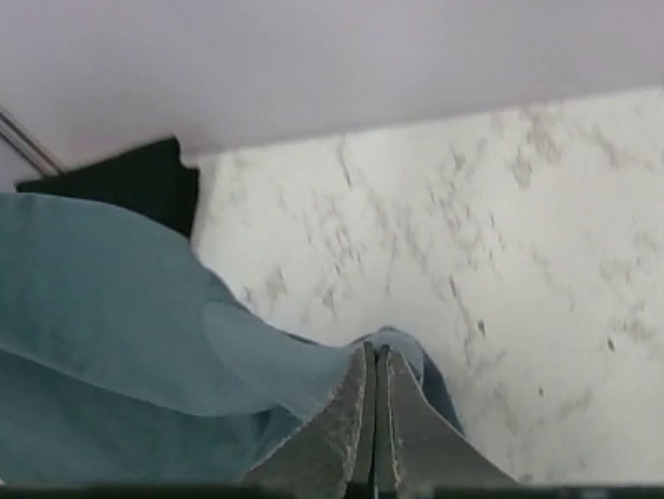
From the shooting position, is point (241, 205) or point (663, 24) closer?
point (663, 24)

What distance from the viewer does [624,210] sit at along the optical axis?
67.6cm

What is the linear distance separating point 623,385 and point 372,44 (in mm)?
485

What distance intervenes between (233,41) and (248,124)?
0.146 metres

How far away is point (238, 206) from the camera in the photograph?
92.5cm

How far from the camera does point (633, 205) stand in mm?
674

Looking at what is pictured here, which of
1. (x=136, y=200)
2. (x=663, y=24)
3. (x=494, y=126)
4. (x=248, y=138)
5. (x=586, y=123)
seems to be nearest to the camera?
(x=663, y=24)

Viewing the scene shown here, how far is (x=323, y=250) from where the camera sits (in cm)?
81.4

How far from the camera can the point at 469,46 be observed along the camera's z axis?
77.0 centimetres

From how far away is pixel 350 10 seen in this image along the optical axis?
76.2cm

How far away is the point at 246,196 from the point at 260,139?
0.326 feet

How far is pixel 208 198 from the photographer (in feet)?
3.157

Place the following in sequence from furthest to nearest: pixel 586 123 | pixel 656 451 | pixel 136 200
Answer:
pixel 136 200 > pixel 586 123 > pixel 656 451

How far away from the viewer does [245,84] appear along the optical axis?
0.894 meters

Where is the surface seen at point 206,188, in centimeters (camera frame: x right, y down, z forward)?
(-18.1, -8.8, 97.7)

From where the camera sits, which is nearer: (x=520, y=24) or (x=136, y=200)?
(x=520, y=24)

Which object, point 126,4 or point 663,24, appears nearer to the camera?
point 663,24

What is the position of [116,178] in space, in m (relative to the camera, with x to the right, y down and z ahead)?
(-0.297, -0.098, 0.935)

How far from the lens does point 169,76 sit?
906 millimetres

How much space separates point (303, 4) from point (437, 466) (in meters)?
0.755

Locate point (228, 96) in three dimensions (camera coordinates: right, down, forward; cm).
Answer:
(-14.0, -20.9, 91.8)

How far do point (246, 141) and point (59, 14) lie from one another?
28.7 centimetres

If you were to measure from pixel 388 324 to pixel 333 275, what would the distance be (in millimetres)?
107
